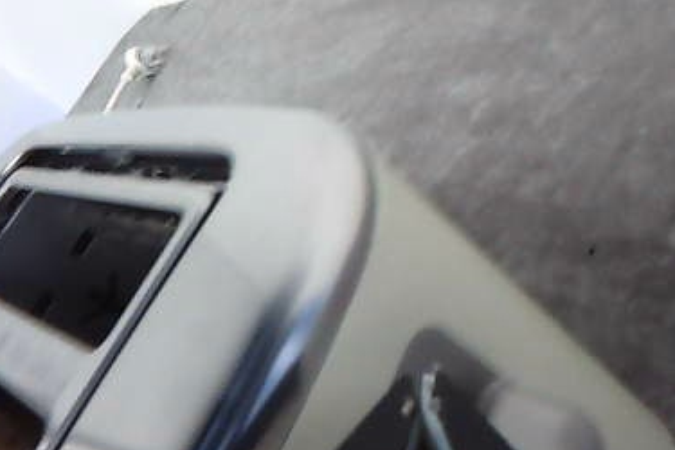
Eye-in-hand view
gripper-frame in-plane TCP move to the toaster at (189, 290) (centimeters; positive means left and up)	[4.9, 0.2]
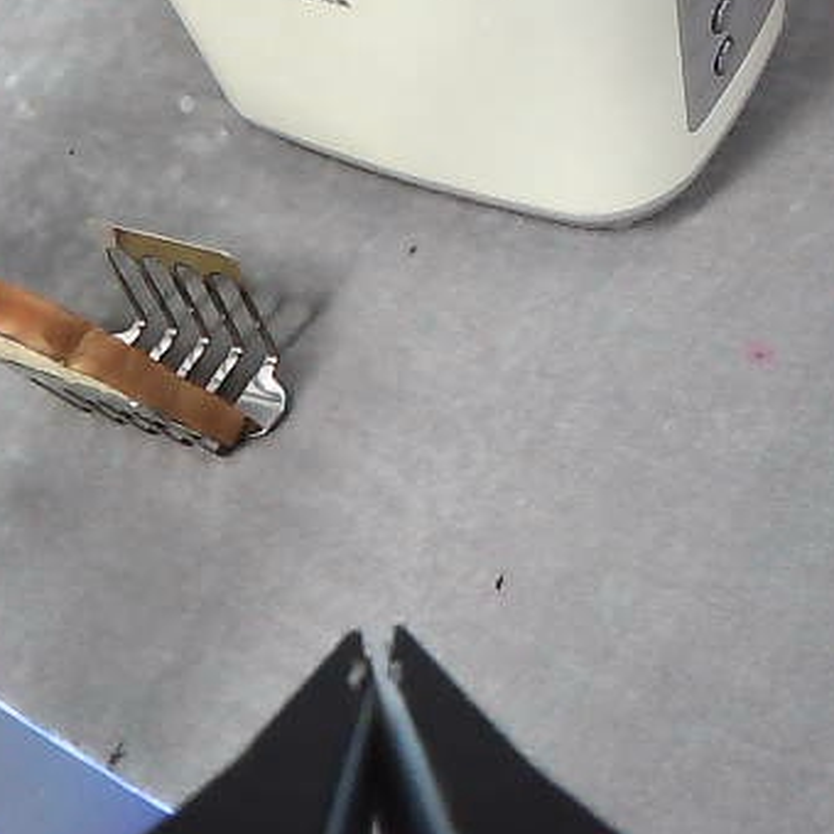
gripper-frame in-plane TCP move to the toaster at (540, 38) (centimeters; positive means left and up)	[-5.4, 6.5]
